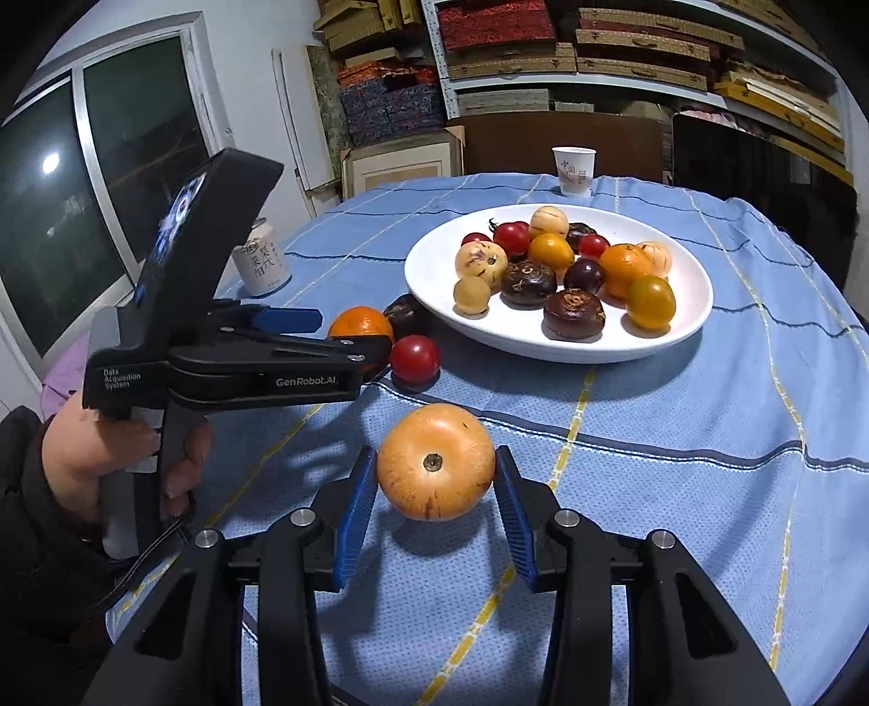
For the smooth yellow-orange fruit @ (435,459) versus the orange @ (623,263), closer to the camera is the smooth yellow-orange fruit.
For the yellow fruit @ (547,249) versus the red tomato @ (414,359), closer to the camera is the red tomato.
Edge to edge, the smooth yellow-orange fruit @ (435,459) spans 4 cm.
